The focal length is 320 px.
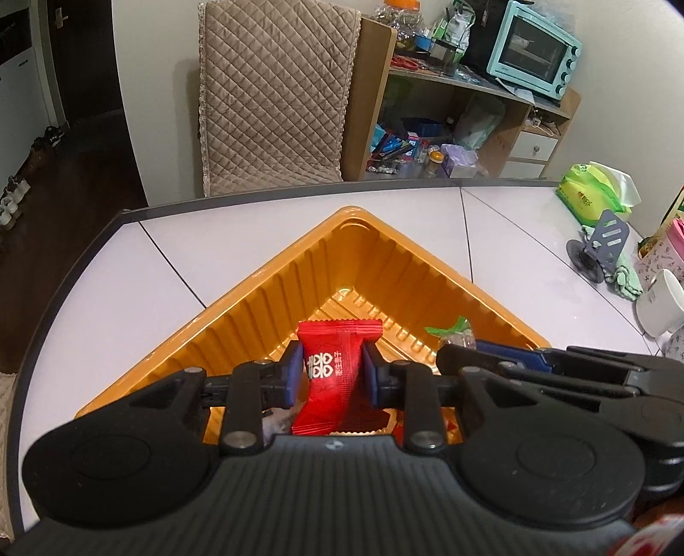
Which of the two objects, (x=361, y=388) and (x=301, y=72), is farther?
(x=301, y=72)

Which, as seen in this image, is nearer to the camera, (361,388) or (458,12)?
(361,388)

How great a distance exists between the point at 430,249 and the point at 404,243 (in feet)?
0.383

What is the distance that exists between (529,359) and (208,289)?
26.0 centimetres

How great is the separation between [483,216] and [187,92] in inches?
40.50

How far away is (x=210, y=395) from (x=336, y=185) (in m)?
0.344

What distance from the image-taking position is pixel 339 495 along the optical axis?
0.045 metres

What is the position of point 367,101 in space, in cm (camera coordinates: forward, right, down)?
(77.3, 9.1, -45.6)

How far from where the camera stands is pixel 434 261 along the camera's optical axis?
24.1 centimetres

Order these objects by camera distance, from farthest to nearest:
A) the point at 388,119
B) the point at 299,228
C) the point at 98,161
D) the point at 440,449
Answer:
the point at 98,161
the point at 388,119
the point at 299,228
the point at 440,449

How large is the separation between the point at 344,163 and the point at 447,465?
3.329ft

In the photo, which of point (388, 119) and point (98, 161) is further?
point (98, 161)

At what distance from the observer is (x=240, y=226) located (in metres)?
0.331

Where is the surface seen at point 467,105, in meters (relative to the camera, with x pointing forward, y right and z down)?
(1.094, 0.543, -0.672)

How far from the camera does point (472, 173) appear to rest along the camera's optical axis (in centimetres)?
101.4

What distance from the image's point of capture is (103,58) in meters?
1.492

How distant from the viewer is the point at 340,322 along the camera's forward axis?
0.158 metres

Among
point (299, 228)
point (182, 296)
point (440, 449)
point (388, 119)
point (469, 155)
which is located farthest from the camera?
point (388, 119)

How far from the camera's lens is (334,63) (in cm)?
75.7

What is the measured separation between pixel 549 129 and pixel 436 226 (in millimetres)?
1101

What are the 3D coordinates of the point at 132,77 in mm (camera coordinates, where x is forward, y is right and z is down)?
(767, -682, -652)

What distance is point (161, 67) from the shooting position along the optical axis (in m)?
0.787

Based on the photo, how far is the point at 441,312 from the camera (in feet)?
0.815
